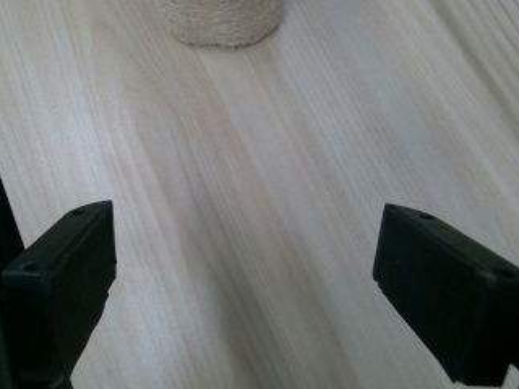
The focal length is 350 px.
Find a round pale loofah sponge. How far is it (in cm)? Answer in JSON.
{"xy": [229, 23], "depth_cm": 15.3}
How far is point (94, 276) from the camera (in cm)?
8.3
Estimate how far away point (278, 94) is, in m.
0.153
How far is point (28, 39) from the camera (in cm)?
17.0
